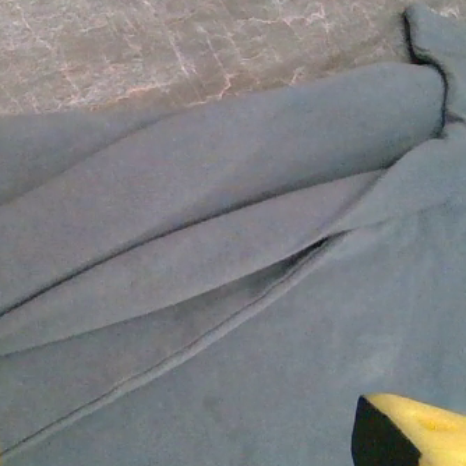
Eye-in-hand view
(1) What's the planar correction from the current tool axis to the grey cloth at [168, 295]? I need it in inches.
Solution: Left by 0.1in, down by 2.1in.
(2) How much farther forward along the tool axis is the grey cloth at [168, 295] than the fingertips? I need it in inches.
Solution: 4.8in.
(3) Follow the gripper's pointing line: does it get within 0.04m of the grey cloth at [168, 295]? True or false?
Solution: False.
